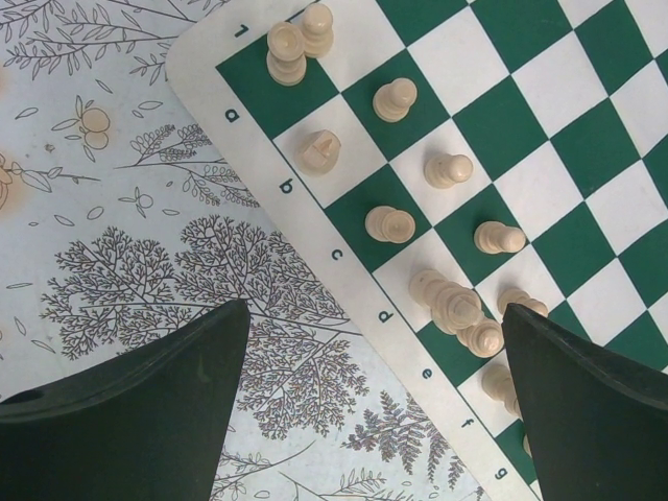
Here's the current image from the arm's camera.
| the green-and-white checked chessboard at (623,109) depth along approach from the jaw tips (centimetres) | 12.3 |
| the green-and-white checked chessboard at (623,109) lateral position vs fingertips (centimetres; positive means right) | 12.5 |
